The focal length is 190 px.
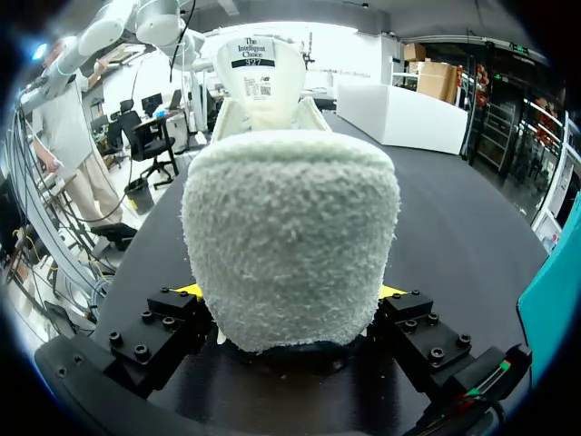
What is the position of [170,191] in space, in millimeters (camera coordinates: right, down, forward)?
(-179, -34, 241)

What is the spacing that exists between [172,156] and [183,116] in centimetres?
65.6

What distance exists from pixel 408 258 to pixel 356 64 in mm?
4911

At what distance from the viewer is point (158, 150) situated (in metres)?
1.616

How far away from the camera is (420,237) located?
16.4 centimetres

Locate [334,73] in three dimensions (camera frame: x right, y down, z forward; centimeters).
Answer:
(93.4, -311.1, 332.5)

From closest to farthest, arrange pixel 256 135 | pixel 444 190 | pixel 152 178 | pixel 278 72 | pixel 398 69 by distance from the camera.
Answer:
pixel 256 135 → pixel 278 72 → pixel 444 190 → pixel 152 178 → pixel 398 69

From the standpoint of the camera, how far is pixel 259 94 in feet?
0.367

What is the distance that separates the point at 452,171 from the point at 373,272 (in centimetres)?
42.4

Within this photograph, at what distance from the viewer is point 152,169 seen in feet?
6.000

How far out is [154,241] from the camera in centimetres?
16.4

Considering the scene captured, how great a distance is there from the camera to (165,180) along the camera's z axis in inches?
73.01

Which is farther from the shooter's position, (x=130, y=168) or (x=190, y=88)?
(x=130, y=168)

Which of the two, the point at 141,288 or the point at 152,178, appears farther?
the point at 152,178

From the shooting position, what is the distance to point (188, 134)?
5.491 feet

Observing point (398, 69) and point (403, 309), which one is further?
point (398, 69)

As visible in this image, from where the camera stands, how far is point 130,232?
2.157 ft

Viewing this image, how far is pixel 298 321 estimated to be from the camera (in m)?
0.054

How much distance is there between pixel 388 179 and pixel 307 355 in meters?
0.065

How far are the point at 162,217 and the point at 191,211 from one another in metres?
0.191

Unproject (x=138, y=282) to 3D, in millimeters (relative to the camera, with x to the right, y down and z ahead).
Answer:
(-138, 61, 123)

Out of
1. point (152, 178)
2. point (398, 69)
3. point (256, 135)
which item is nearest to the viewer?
point (256, 135)

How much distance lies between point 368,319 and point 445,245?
15.7 cm
